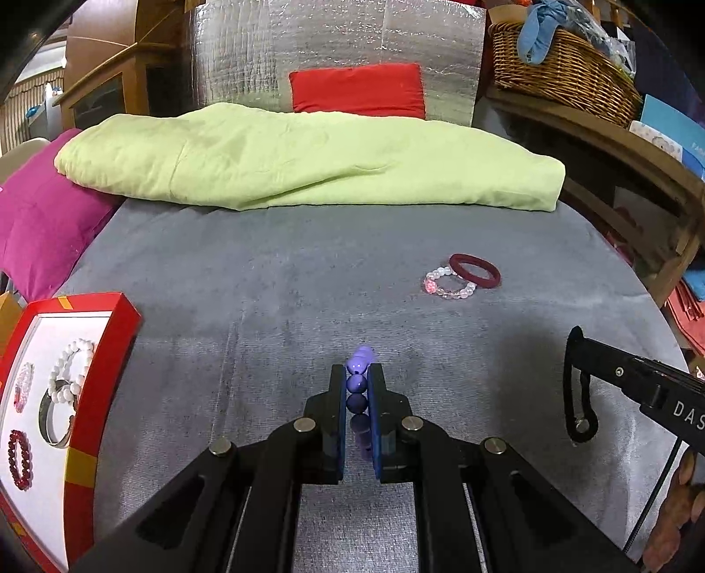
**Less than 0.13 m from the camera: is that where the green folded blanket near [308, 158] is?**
no

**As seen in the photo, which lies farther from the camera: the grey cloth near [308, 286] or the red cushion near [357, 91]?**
the red cushion

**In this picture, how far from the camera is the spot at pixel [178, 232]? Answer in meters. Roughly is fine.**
0.29 m

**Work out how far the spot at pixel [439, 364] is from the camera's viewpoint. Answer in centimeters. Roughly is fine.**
17 cm

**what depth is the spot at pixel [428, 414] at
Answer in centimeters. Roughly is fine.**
15 cm

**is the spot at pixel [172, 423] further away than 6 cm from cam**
yes

